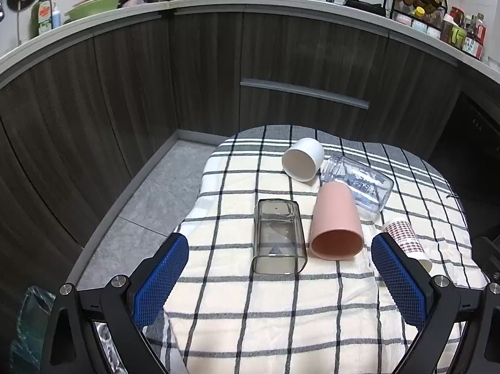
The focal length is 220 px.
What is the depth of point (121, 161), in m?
0.771
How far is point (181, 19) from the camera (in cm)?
76.9
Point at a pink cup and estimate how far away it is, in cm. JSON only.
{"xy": [337, 224], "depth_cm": 26.5}
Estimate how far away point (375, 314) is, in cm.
23.6
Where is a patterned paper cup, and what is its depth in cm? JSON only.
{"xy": [407, 243], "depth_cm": 26.0}
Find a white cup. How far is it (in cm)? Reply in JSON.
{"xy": [303, 159], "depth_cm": 38.8}
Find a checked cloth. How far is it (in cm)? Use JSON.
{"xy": [268, 317], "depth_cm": 23.0}
